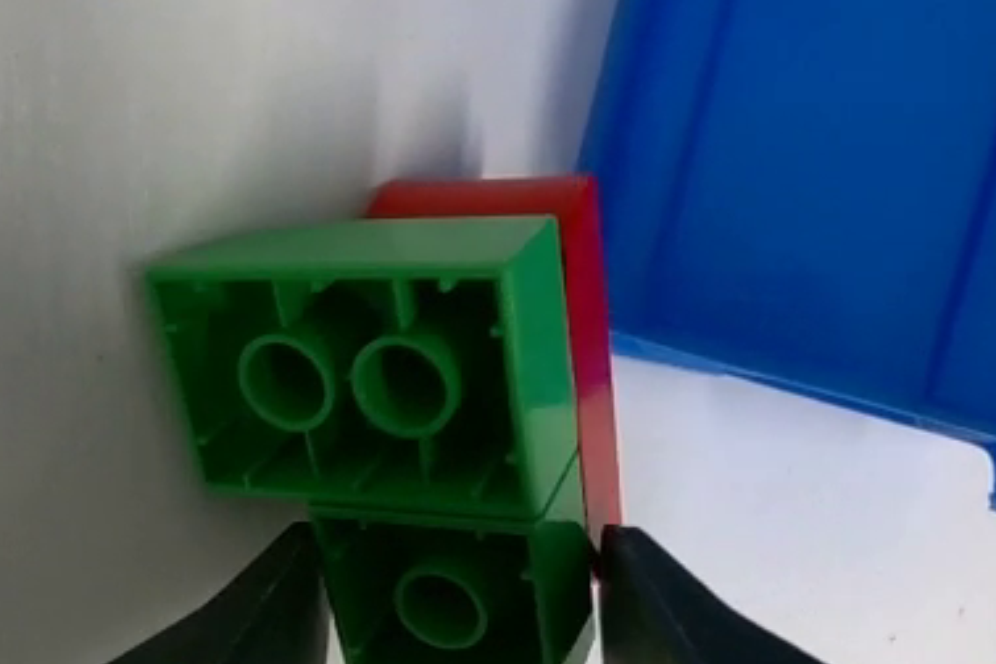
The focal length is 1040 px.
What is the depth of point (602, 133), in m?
0.175
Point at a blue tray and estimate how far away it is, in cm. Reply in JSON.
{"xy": [939, 148], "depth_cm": 13.8}
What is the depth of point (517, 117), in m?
0.163
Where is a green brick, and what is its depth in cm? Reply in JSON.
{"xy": [364, 364], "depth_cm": 12.4}
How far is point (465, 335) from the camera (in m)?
0.124
